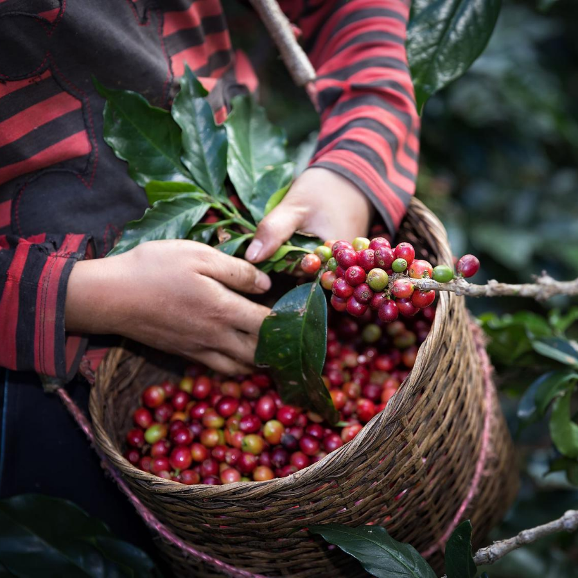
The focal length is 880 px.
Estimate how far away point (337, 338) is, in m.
0.81
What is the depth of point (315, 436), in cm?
72.7
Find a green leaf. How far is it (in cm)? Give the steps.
Position in the image: (297, 349)
Edges: (291, 289), (304, 406)
Size in pixels = sqrt((304 - 291)^2 + (406 - 289)^2) = 118 px
Real size ≈ 8.9 cm
Depth = focal length * real size / size in pixels = 880 * 8.9 / 118 = 66.4 cm
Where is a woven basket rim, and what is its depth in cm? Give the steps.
Position in the image: (331, 458)
Edges: (148, 483), (456, 298)
Size in pixels = sqrt((456 - 148)^2 + (483 - 298)^2) = 359 px
Real size ≈ 24.7 cm
Depth = focal length * real size / size in pixels = 880 * 24.7 / 359 = 60.5 cm
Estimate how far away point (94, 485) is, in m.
0.78
